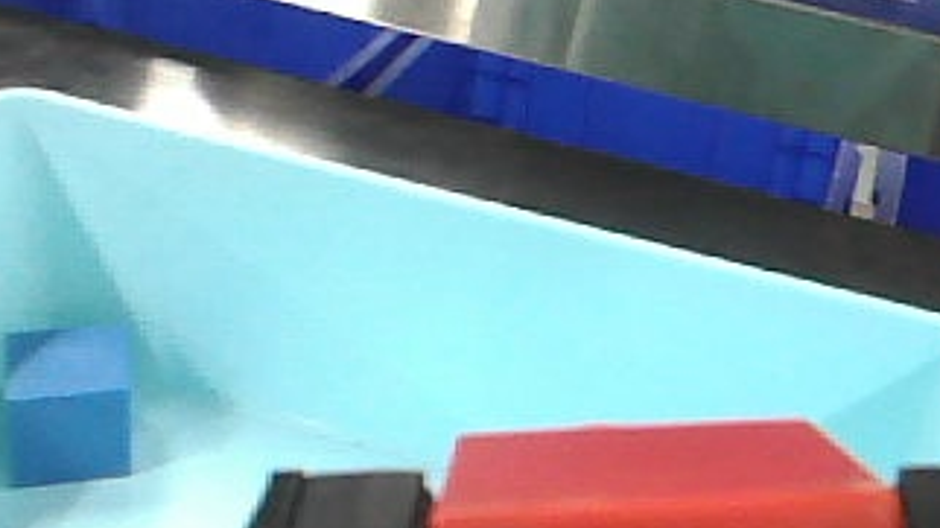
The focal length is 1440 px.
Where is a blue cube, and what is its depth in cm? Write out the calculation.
Location: (65, 374)
Edge pixels: (70, 328), (70, 479)
Size in pixels = 479 − 328 = 151 px
Real size ≈ 4.7 cm
Distance = focal length × real size ÷ size in pixels = 1440 × 4.7 ÷ 151 = 44.8 cm
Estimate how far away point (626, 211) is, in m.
0.656
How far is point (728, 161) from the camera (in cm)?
142.3
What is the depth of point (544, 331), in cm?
45.7
